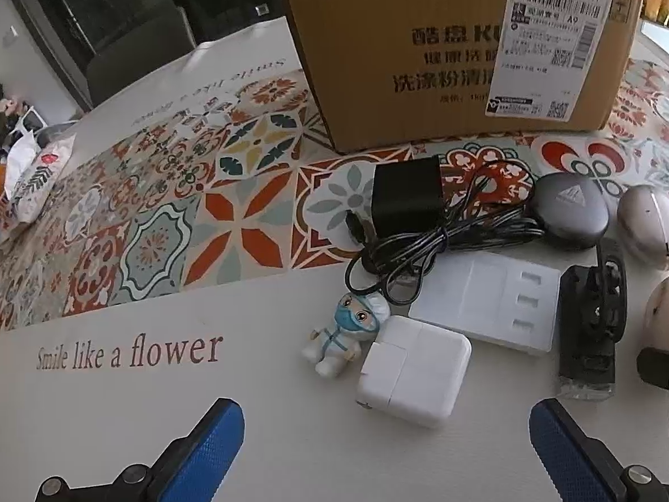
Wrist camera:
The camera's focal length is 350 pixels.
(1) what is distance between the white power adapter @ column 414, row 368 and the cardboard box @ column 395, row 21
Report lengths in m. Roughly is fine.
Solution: 0.19 metres
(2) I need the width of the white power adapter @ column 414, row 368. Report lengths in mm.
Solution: 44 millimetres
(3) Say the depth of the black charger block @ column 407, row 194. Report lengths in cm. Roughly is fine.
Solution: 19 centimetres
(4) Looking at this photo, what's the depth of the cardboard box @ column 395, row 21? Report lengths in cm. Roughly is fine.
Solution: 15 centimetres
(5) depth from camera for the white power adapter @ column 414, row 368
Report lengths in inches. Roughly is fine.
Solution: 6 inches
